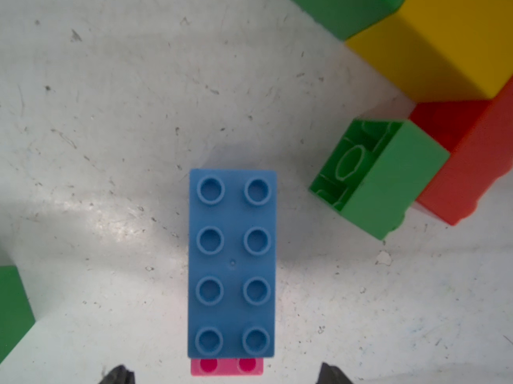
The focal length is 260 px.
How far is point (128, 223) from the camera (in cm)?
11.8
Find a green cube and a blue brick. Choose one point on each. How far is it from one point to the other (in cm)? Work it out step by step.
Green cube: at (387, 158), depth ≈ 8.2 cm
Blue brick: at (232, 224), depth ≈ 9.0 cm
Offset in the image plane ≈ 5.1 cm
Depth offset = 9.0 - 8.2 = 0.8 cm
Distance = √(offset in the image plane² + depth offset²) = √(5.1² + 0.8²) = 5.2 cm
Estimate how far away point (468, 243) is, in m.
0.13
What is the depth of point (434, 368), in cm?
15.9
